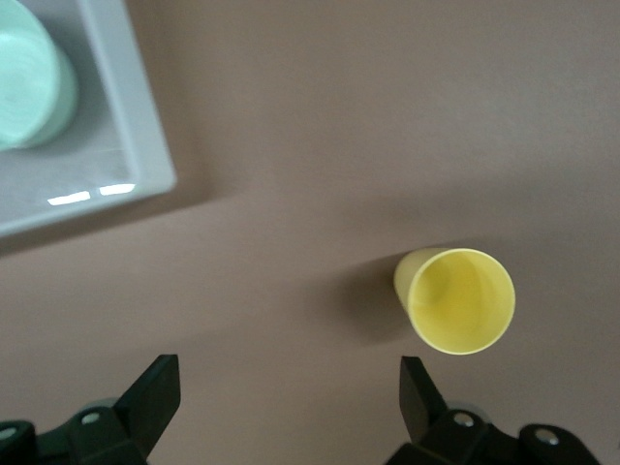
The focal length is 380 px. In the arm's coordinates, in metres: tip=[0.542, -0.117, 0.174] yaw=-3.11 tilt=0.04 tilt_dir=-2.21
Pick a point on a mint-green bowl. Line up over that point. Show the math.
Mint-green bowl: at (27, 87)
Spot straight below the gripper: (297, 294)
Offset right in the picture ≈ -0.227 m
Offset up in the picture ≈ 0.186 m
Picture right, in the arm's axes = (cos(yaw), sin(yaw)) = (cos(-3.11), sin(-3.11)) = (-1.000, -0.032)
Picture up, in the arm's axes = (-sin(yaw), cos(yaw)) = (0.032, -1.000)
Move = offset right × picture right + offset up × picture up = -0.227 × (-1.000, -0.032) + 0.186 × (0.032, -1.000) = (0.233, -0.179) m
New position = tip + move = (0.542, -0.117) + (0.233, -0.179) = (0.775, -0.296) m
Distance to move = √(0.233² + (-0.179)²) = 0.294 m
Already lined up (within 0.02 m)? 0.294 ≥ 0.02, so no
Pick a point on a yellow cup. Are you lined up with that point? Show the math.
Yellow cup: at (459, 300)
Spot straight below the gripper: (297, 294)
Offset right in the picture ≈ 0.136 m
Offset up in the picture ≈ -0.002 m
Picture right, in the arm's axes = (cos(yaw), sin(yaw)) = (cos(-3.11), sin(-3.11)) = (-1.000, -0.032)
Picture up, in the arm's axes = (-sin(yaw), cos(yaw)) = (0.032, -1.000)
Move = offset right × picture right + offset up × picture up = 0.136 × (-1.000, -0.032) + (-0.002) × (0.032, -1.000) = (-0.136, -0.002) m
New position = tip + move = (0.542, -0.117) + (-0.136, -0.002) = (0.406, -0.119) m
Distance to move = √((-0.136)² + (-0.002)²) = 0.136 m
Lined up (within 0.02 m)? 0.136 ≥ 0.02, so no
